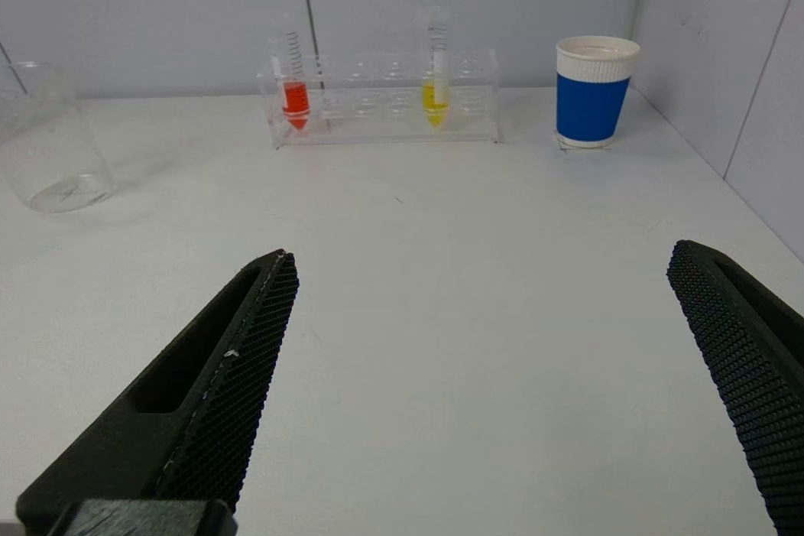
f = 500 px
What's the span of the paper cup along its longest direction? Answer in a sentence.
From one end to the other, the paper cup is roughly 10.7 centimeters.
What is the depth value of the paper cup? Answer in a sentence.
Measured from the camera, the paper cup is 44.1 centimeters away.
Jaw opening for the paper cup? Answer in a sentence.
A gripper closing on the paper cup needs an opening of about 6.3 centimeters.
